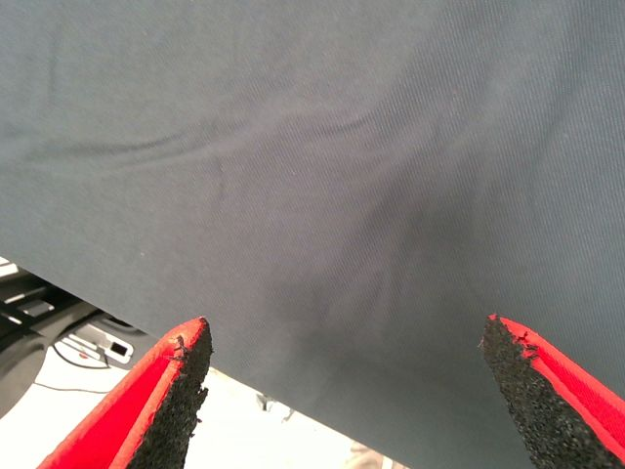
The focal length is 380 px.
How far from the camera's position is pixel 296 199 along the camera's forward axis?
0.155 meters

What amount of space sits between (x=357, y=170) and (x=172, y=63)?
8.1 centimetres

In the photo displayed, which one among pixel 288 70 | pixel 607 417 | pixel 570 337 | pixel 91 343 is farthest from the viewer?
pixel 91 343

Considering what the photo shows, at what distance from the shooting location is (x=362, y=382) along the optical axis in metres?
0.181

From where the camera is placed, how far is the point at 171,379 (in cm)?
7.2

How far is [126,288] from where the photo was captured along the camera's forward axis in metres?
0.175

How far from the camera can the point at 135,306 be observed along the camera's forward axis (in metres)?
0.177

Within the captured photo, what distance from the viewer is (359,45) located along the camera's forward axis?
134 mm

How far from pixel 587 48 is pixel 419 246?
0.090 m

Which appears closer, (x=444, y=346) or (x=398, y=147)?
(x=398, y=147)

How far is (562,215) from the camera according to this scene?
14.7 centimetres

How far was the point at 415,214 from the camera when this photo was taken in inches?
5.99

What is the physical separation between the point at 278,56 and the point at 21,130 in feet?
0.369

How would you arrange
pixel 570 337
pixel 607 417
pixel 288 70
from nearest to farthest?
pixel 607 417 < pixel 288 70 < pixel 570 337

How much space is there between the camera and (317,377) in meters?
0.182

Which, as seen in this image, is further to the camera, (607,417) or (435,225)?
(435,225)

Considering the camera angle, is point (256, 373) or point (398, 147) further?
point (256, 373)

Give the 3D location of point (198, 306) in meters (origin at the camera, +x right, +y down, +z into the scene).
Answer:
(-0.054, 0.030, 0.175)

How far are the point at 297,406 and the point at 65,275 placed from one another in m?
0.128

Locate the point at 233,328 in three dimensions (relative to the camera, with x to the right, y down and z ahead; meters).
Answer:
(-0.038, 0.041, 0.177)

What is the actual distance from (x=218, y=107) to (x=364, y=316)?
107mm

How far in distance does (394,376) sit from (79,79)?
0.606 feet

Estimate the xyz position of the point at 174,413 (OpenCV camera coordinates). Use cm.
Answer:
(-2.7, 3.3, 7.2)
